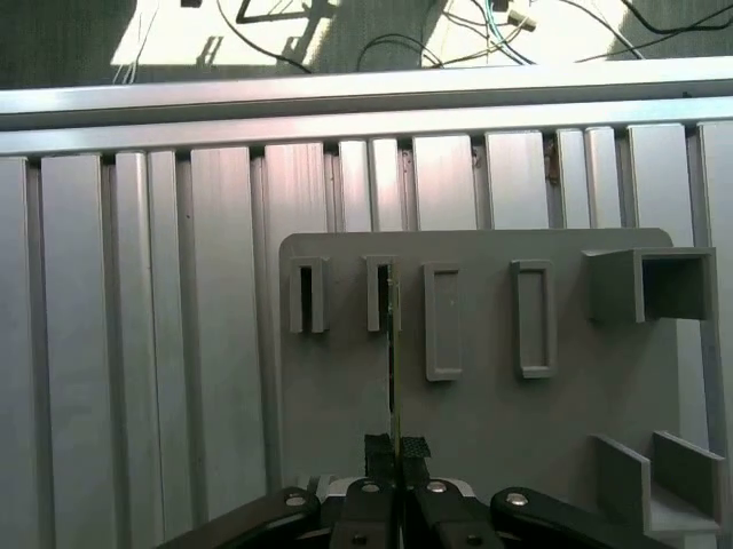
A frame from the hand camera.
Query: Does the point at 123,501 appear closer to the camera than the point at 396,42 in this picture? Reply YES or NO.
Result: YES
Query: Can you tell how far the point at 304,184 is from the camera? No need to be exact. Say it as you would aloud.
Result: Two hundred forty-three millimetres
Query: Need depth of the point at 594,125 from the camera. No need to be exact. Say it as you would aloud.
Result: Two hundred forty-seven millimetres
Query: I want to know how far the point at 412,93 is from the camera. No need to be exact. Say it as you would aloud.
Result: Two hundred forty-four millimetres
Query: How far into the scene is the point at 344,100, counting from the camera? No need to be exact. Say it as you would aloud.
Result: Two hundred forty-four millimetres
